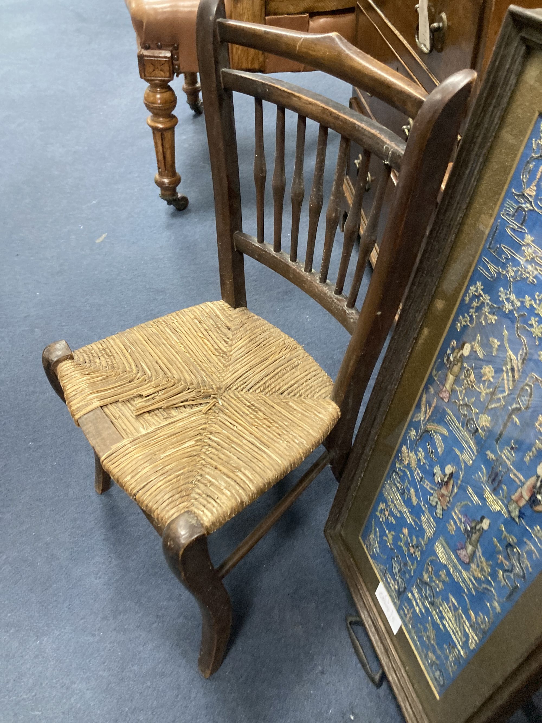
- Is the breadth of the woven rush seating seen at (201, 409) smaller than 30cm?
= Nope
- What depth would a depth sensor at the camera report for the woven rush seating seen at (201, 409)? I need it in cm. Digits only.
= 94.1
